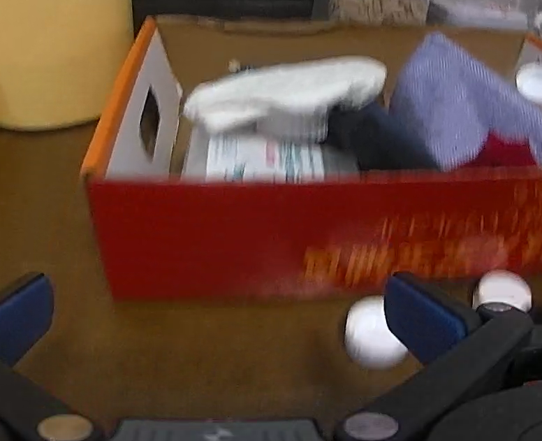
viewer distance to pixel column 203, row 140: 0.237 m
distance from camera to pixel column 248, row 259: 0.220 m
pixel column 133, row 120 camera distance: 0.261 m
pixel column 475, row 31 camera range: 0.393 m
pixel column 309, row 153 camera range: 0.248 m
